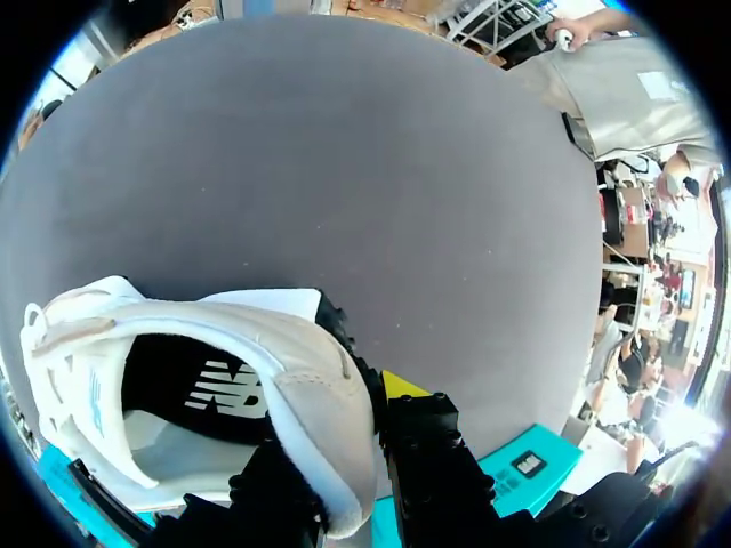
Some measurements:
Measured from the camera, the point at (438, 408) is 8.2cm away.
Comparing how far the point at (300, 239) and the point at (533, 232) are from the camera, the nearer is the point at (300, 239).
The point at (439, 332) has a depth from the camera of 22.7cm.
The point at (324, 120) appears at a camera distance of 17.4cm.
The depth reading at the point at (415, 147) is 19.9cm.
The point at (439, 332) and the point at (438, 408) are 15.2cm apart.
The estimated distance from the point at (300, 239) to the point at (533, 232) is 28.7cm.
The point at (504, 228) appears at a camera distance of 24.0cm.
